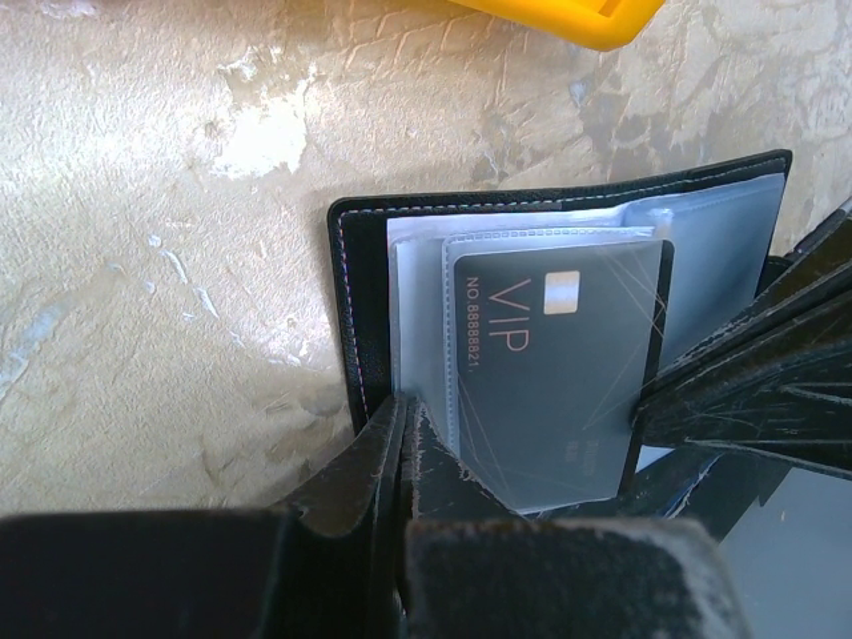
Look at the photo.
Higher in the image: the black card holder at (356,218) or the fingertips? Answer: the black card holder at (356,218)
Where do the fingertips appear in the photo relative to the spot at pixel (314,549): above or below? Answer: above
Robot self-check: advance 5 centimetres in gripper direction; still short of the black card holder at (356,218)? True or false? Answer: false
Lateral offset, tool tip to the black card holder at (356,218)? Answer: 1 centimetre to the left
